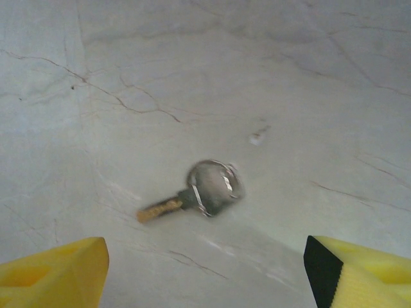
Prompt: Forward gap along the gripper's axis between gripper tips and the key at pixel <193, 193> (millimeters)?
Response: 35 millimeters.

